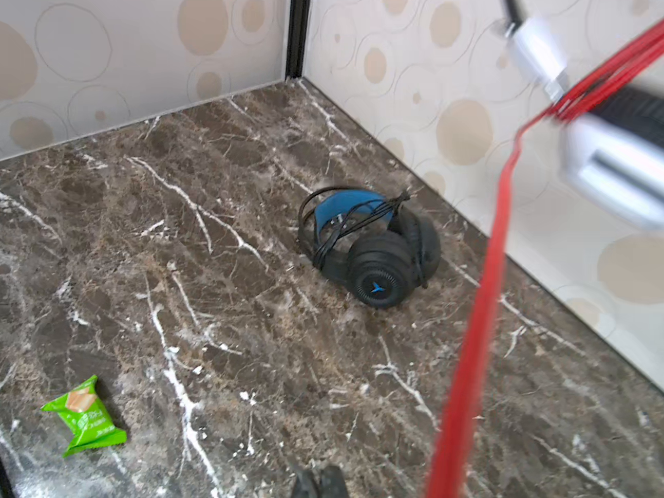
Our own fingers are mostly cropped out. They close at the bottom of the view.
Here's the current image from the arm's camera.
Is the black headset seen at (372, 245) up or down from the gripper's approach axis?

You'd move down.

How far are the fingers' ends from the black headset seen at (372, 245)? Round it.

Distance is 36 cm.

